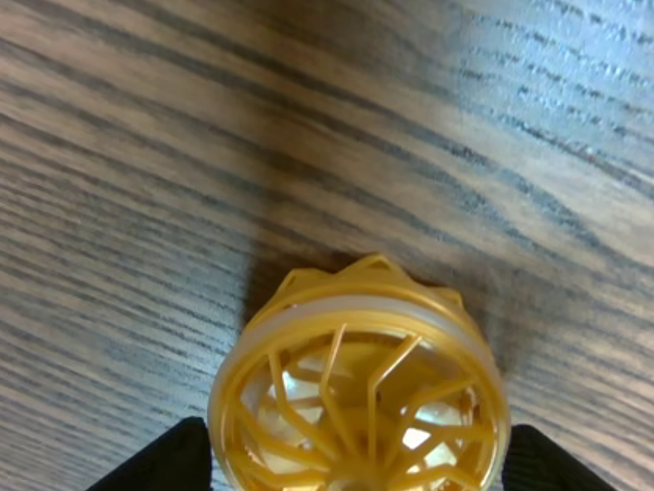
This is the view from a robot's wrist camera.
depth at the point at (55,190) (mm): 101
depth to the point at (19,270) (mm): 108
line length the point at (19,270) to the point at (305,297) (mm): 61
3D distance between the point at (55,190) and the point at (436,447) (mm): 85
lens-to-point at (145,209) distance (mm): 100
